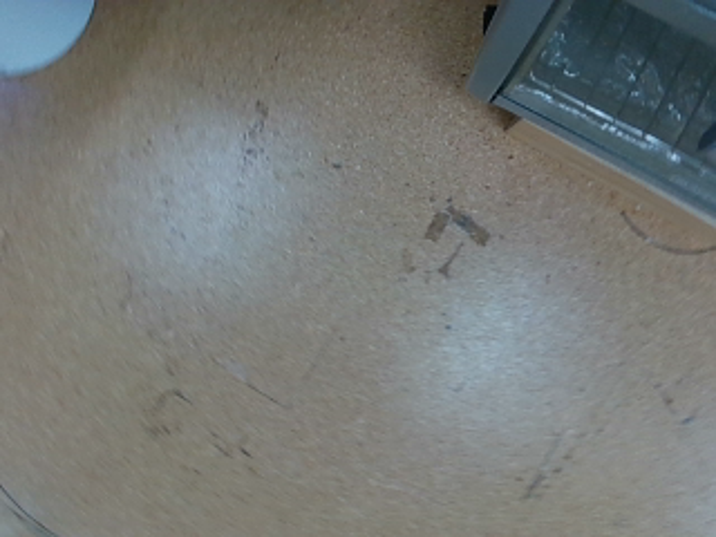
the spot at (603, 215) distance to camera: 51 cm.
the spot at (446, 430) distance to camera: 53 cm.
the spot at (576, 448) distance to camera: 53 cm.
